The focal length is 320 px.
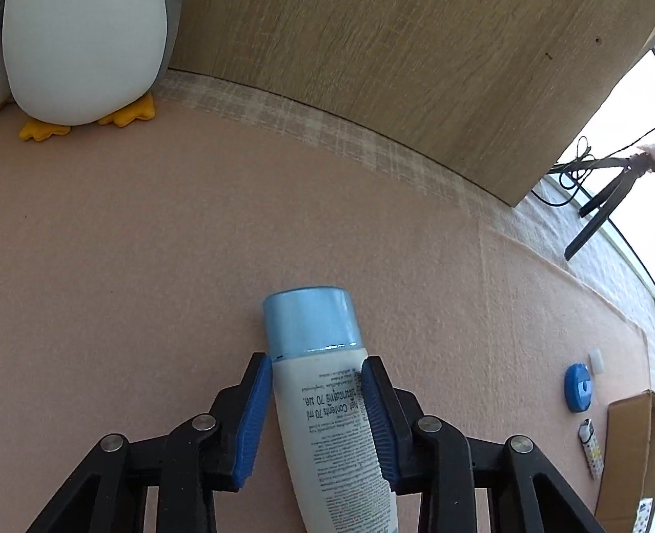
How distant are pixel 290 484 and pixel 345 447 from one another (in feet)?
0.123

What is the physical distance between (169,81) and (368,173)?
7.03 inches

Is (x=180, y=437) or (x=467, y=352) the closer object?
(x=180, y=437)

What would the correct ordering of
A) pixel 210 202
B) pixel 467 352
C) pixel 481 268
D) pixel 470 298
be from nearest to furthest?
1. pixel 210 202
2. pixel 467 352
3. pixel 470 298
4. pixel 481 268

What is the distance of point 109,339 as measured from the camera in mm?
116

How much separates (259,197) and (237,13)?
15.4cm

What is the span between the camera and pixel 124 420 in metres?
0.103

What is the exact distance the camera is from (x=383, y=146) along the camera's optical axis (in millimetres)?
251

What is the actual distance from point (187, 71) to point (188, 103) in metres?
0.048

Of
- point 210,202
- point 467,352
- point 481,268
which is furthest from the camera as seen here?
point 481,268

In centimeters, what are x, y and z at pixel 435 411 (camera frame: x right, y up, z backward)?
(6.3, -8.3, -16.2)

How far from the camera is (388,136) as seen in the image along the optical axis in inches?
10.14

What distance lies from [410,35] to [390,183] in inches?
4.78

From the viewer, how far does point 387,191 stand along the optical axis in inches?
8.87

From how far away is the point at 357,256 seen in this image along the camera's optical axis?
0.619 feet

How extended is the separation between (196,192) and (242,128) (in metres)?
0.066

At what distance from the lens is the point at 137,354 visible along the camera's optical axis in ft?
0.390

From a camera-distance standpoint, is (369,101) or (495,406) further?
(369,101)

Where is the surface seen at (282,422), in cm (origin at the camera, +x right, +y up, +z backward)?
(-1.8, -6.2, -11.4)

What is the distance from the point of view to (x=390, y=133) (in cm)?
25.6

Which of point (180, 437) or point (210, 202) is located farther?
point (210, 202)

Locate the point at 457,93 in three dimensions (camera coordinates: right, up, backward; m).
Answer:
(0.109, 0.144, -0.218)

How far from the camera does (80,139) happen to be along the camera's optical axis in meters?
0.149
